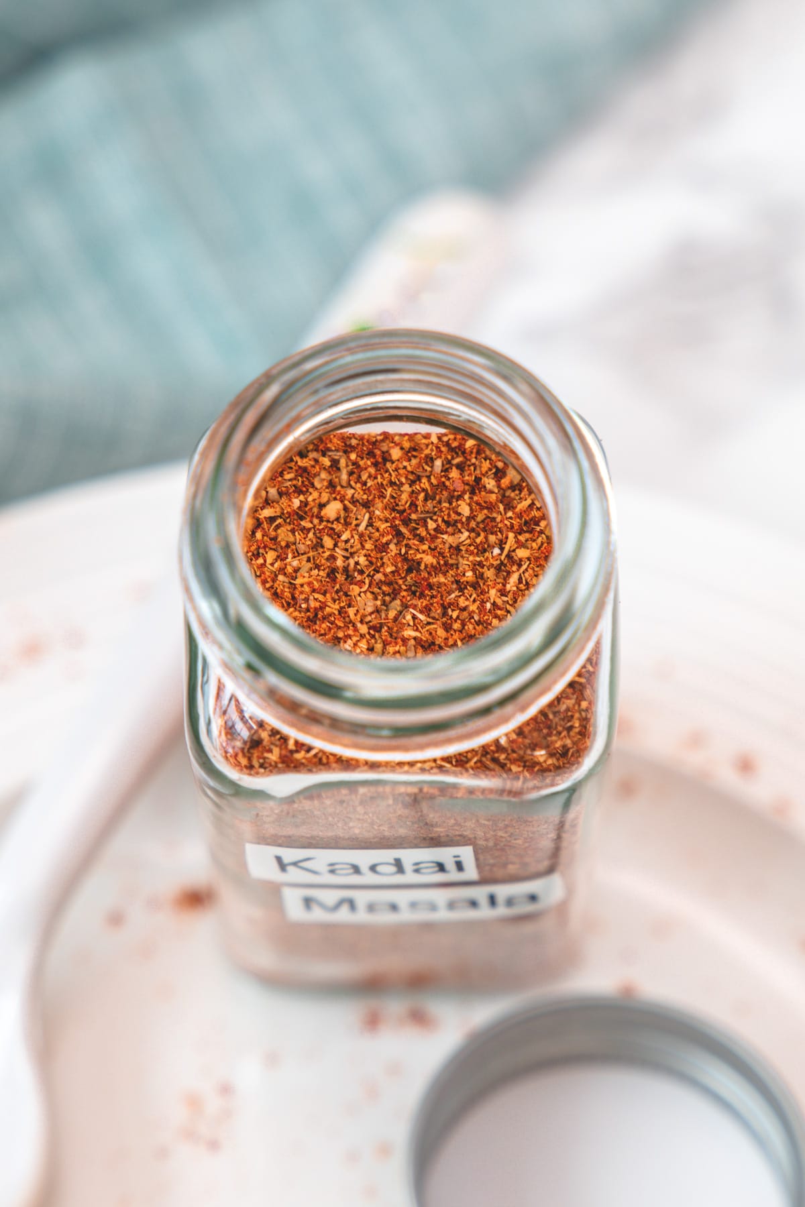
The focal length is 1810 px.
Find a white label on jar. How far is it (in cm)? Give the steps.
Position in the image: (424, 903)
Edges: (284, 908), (564, 896)
Size in the image = √((564 − 284)² + (908 − 896)²) = 280 px
Actual size ≈ 3.5 cm
Distance = focal length × actual size / size in the image = 1810 × 3.5 / 280 = 22.6 cm
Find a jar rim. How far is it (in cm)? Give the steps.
Position in the image: (427, 680)
Edges: (341, 752), (456, 339)
Size in the image = √((456 − 341)² + (752 − 339)²) = 429 px
Actual size ≈ 4.5 cm
Distance = focal length × actual size / size in the image = 1810 × 4.5 / 429 = 19.0 cm
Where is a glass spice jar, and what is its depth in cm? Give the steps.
Position in the image: (398, 740)
Edges: (394, 330), (403, 982)
Size in the image = √((403 − 394)² + (982 − 330)²) = 652 px
Actual size ≈ 7.4 cm
Distance = focal length × actual size / size in the image = 1810 × 7.4 / 652 = 20.5 cm
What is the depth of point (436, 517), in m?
0.209
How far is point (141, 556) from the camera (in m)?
0.284
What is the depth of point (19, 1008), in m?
0.244
